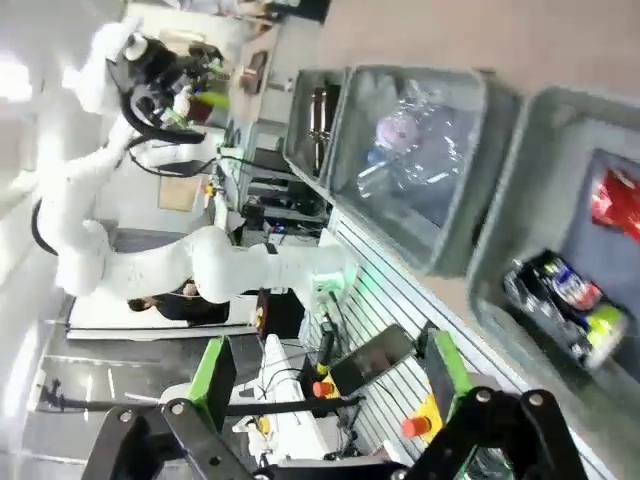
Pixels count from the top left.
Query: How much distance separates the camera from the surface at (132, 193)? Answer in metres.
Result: 4.57 metres
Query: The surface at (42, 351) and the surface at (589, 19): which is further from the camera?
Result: the surface at (42, 351)
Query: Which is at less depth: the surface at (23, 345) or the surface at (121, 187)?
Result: the surface at (23, 345)
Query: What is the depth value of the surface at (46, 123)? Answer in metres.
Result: 2.60 metres
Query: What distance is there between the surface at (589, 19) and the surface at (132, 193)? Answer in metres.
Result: 5.24 metres
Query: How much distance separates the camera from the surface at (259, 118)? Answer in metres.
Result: 2.14 metres
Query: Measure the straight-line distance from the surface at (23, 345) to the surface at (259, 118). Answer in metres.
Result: 3.12 metres
